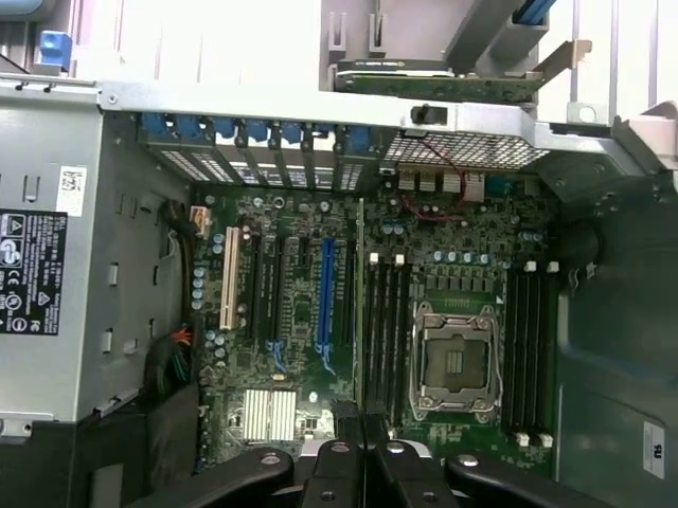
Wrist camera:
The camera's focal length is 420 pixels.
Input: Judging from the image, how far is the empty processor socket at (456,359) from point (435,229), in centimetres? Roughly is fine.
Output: 12 cm.
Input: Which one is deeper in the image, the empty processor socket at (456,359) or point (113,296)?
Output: The empty processor socket at (456,359).
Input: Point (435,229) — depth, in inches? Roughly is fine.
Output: 15 in.
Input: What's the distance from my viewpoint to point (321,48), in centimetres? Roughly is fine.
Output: 39 cm.
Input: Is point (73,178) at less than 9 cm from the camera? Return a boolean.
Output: False
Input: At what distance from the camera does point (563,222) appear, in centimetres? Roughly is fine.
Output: 37 cm.
